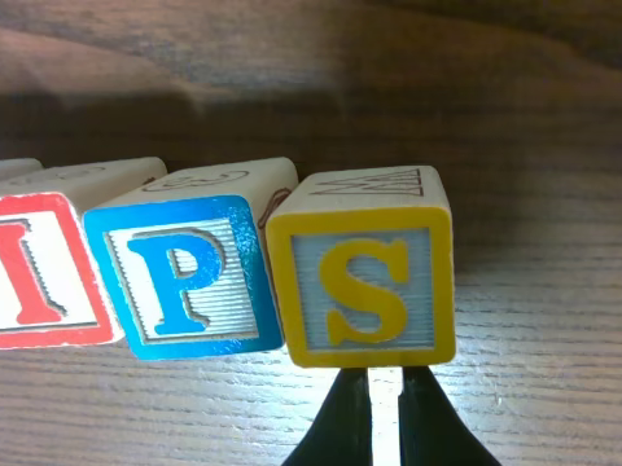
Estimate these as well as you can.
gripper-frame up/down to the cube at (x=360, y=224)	0.044 metres up
